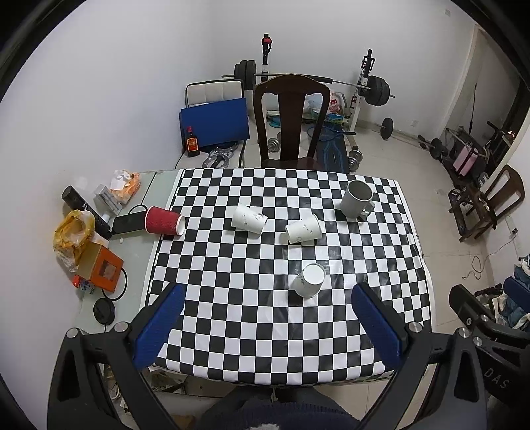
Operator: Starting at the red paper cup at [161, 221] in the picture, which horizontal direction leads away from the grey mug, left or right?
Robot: left
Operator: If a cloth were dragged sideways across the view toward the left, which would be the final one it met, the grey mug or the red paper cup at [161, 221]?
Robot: the red paper cup
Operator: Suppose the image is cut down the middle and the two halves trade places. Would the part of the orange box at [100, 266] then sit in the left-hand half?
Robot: no
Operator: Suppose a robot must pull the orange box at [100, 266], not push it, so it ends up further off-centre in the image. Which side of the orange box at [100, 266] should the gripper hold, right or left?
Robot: left
